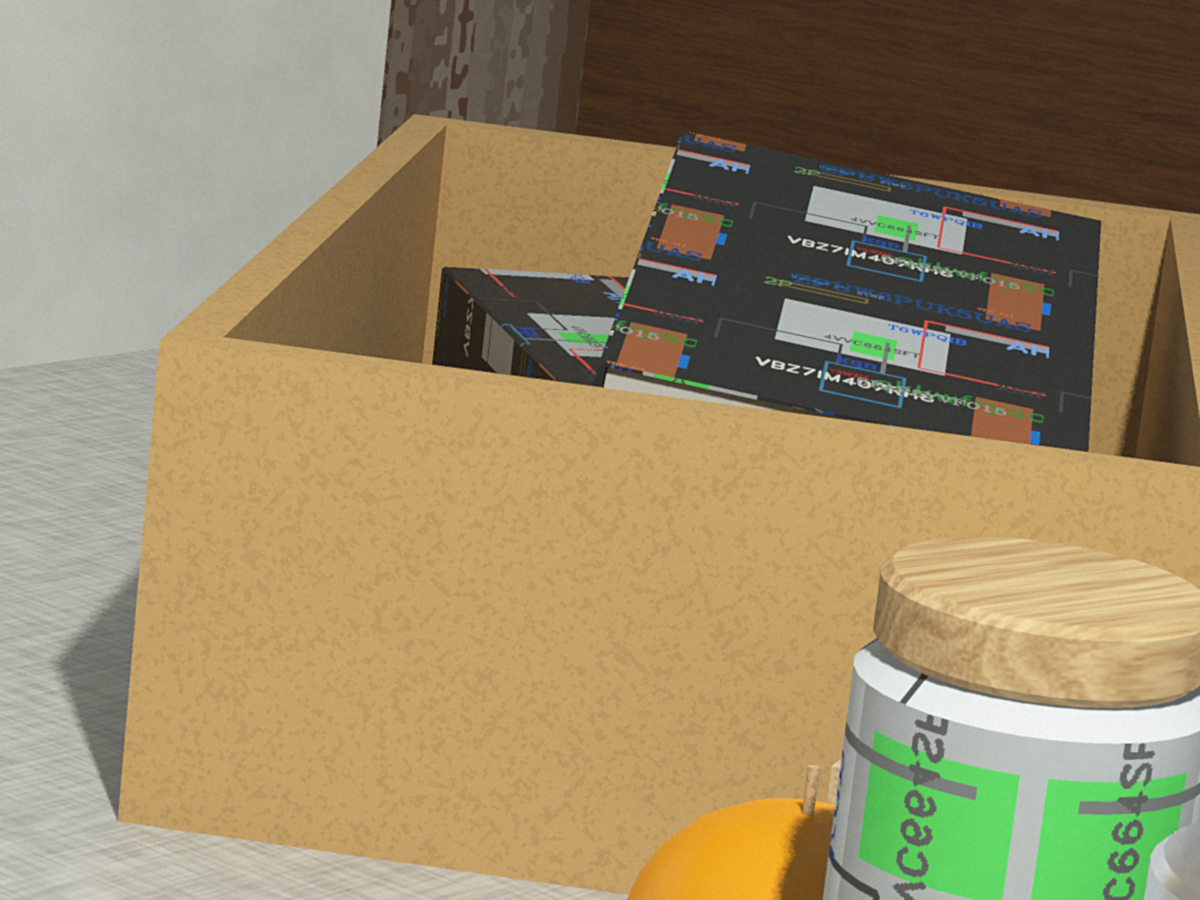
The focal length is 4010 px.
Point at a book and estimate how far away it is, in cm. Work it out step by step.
Pixel: (859, 299)
Edge pixels: (636, 258), (1095, 319)
Size in pixels = √((1095 − 636)² + (319 − 258)²) = 463 px
True size ≈ 13.0 cm
Depth = focal length × true size / size in pixels = 4010 × 13.0 / 463 = 112.6 cm
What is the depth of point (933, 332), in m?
1.085
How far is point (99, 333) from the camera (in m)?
1.454
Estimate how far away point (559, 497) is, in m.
0.943
